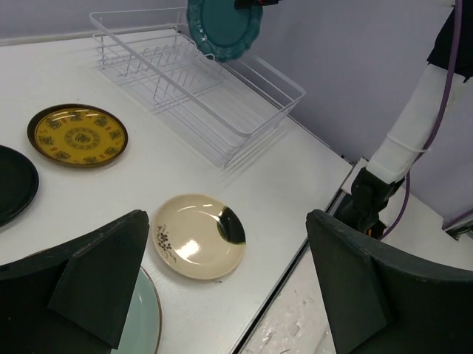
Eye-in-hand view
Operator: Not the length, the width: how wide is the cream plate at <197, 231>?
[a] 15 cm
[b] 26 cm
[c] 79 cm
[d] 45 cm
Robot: a
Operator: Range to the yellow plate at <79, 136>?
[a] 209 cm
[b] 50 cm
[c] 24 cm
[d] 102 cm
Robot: b
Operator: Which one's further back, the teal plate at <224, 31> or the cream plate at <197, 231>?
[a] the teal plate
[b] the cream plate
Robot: a
